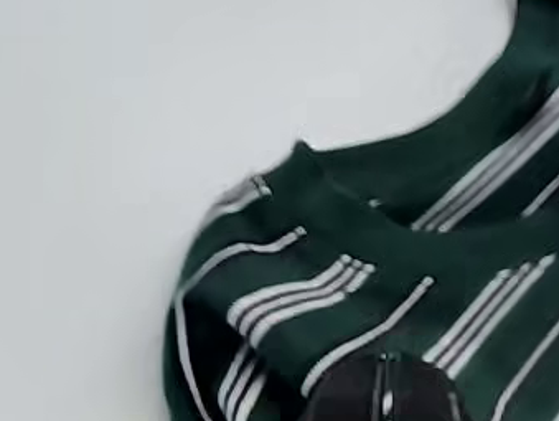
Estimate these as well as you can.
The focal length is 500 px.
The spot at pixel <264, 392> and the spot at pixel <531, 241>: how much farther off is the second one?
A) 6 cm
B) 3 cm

B) 3 cm

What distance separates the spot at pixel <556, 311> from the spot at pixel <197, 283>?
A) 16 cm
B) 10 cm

B) 10 cm

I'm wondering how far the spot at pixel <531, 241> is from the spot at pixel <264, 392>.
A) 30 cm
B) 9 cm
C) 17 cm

B) 9 cm

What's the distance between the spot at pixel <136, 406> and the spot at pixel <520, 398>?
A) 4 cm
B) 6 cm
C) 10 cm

C) 10 cm

